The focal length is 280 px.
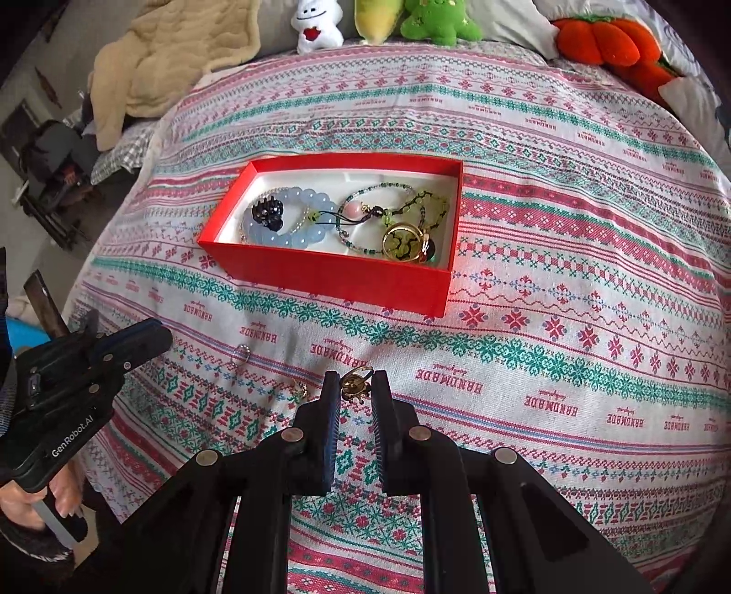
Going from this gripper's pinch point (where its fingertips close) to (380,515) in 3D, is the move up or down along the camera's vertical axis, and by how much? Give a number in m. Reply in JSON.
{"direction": "down", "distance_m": 0.081}

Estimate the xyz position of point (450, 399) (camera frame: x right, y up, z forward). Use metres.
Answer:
(0.055, -0.054, 0.153)

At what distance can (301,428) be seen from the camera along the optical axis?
0.261 ft

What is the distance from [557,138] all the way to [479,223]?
18.5cm

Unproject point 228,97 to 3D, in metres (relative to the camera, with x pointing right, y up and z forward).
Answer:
(-0.251, 0.410, 0.387)

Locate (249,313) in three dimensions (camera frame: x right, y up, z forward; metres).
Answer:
(-0.087, -0.004, 0.215)

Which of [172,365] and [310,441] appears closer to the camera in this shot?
[310,441]

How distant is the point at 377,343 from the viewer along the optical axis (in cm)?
17.8

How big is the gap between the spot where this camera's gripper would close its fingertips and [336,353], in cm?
4.9

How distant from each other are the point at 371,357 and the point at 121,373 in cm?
15.3

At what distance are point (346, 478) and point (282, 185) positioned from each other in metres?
0.225

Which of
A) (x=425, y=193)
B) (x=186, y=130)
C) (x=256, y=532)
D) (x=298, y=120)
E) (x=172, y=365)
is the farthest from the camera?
(x=186, y=130)

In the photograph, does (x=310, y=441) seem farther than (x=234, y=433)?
No

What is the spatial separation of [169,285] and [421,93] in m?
0.360

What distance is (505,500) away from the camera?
4.7cm

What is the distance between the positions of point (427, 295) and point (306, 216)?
10.5 centimetres

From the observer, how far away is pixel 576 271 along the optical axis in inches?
6.38

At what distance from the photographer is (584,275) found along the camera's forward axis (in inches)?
6.23

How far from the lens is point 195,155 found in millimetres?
340

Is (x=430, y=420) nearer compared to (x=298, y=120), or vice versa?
(x=430, y=420)

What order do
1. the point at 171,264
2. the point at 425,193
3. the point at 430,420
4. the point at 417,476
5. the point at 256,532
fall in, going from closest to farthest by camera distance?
1. the point at 256,532
2. the point at 417,476
3. the point at 430,420
4. the point at 425,193
5. the point at 171,264

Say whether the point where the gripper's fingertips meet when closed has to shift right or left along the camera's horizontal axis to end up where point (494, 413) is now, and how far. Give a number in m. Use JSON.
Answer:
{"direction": "right", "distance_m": 0.080}

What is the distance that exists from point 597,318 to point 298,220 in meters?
0.230

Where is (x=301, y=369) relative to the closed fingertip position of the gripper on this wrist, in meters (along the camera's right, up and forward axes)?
(-0.039, -0.005, 0.056)

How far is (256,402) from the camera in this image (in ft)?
0.602

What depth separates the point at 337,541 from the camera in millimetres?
120

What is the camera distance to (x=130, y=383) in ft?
0.675
